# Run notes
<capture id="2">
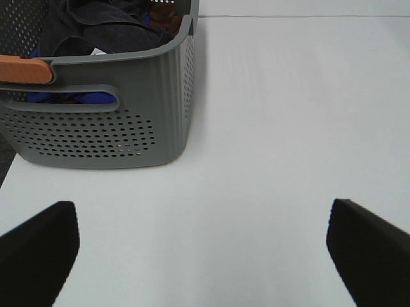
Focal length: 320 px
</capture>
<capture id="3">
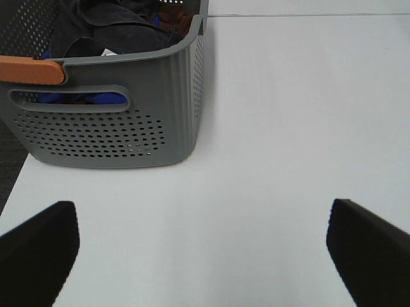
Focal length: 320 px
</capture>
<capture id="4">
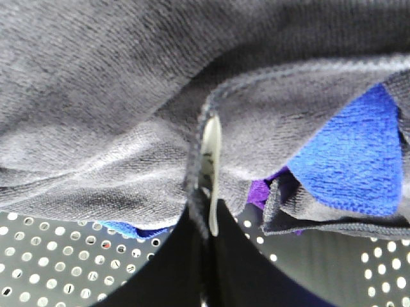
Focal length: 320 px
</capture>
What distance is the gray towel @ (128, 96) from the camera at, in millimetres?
108

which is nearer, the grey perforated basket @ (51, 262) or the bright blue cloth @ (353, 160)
bright blue cloth

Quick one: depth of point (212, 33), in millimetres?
94

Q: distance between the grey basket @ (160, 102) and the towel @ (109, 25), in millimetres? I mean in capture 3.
225

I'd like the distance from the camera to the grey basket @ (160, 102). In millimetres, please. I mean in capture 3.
334

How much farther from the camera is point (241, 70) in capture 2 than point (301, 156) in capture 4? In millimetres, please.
432

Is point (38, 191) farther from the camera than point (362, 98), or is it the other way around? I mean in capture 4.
point (38, 191)

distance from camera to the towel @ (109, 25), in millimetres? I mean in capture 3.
485

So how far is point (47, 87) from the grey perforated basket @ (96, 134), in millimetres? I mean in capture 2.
83

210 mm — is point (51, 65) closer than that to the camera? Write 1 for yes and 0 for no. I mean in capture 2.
0

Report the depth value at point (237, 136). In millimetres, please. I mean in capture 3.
471

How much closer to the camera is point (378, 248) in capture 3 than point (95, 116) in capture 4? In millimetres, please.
22

